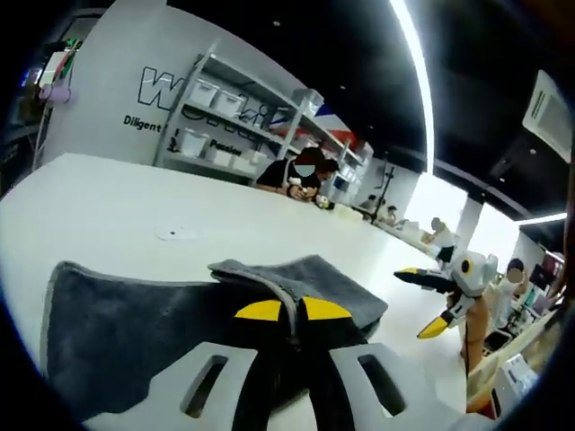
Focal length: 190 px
So which is further, the spot at (397, 298) or the spot at (204, 328)? Answer: The spot at (397, 298).
is the camera less than 3.5 m away from the spot at (406, 206)
(Y/N) Answer: N.
Let me know the depth of the spot at (283, 145). Answer: 2.44 m.
What distance is the spot at (410, 191) from the camera at? Answer: 5.36 m.
Of the spot at (437, 126) and the spot at (394, 118), which one is farther from the camera? Answer: The spot at (394, 118).
